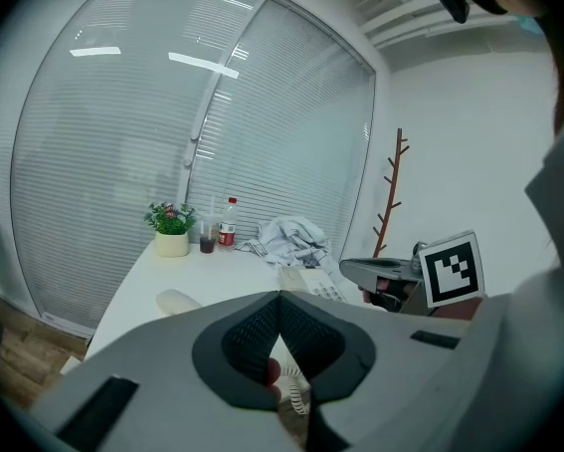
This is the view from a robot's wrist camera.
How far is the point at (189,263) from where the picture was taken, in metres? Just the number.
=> 0.448
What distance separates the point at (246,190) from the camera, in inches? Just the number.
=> 26.3
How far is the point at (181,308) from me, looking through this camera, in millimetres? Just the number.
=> 255
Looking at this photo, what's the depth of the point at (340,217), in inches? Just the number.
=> 41.0
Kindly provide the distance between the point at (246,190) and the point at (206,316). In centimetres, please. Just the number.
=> 64.8
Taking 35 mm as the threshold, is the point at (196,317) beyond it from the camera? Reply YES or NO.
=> YES
